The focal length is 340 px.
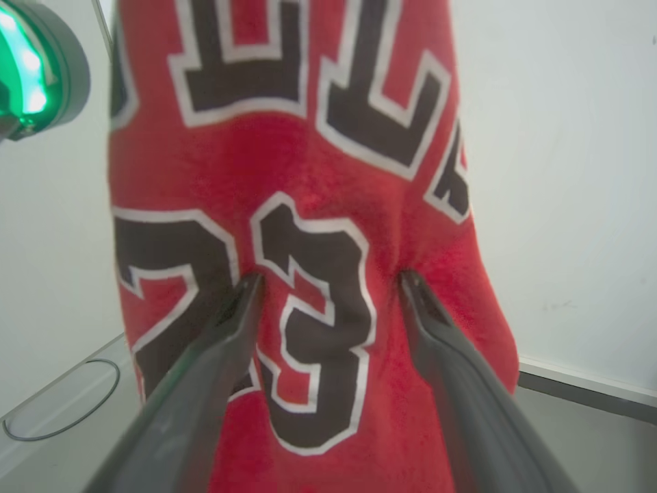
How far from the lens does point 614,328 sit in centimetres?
44.4

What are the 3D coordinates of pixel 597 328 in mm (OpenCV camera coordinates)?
(385, 117, 457)

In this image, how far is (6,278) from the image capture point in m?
0.507

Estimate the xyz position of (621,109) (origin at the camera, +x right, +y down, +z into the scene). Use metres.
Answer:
(0.343, -0.161, 0.368)

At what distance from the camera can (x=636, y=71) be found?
0.346m

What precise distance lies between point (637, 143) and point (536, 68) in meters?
0.148

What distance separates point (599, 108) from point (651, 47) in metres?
0.074

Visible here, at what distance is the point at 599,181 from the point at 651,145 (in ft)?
0.207

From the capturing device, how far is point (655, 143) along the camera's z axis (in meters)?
0.359

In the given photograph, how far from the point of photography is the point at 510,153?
440 mm

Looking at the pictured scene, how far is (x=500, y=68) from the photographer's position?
1.338 feet

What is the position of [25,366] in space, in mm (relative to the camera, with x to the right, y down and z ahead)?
(-493, 196, 547)

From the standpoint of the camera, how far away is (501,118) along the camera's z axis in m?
0.430

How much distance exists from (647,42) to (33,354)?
3.097 ft

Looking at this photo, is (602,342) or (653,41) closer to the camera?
(653,41)

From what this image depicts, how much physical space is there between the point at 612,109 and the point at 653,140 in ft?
0.187

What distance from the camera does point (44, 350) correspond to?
0.565 m

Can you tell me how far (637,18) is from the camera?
327 millimetres

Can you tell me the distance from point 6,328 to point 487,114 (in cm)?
77.1
